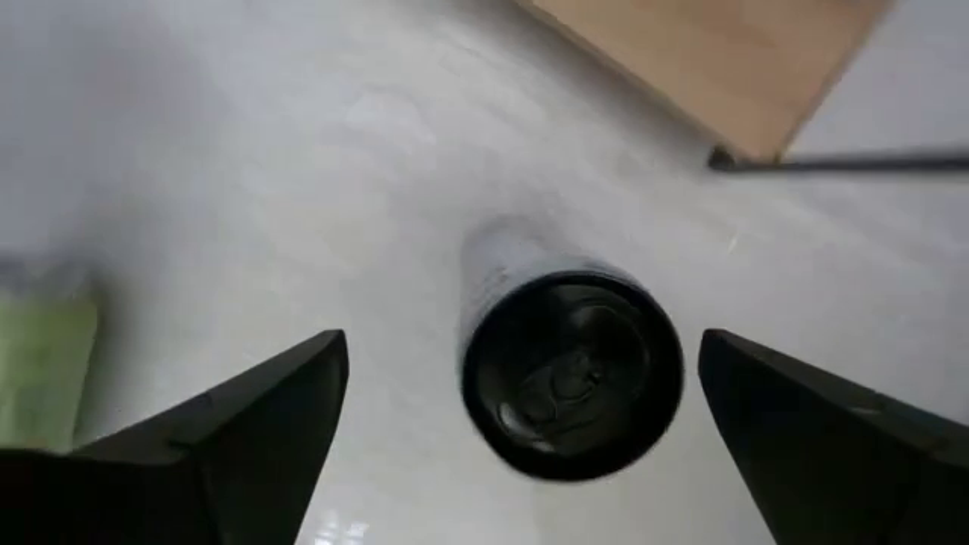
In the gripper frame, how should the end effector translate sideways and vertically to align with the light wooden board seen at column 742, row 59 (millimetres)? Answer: right 105 millimetres, up 68 millimetres
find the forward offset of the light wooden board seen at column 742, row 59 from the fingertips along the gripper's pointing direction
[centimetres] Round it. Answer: 14 centimetres
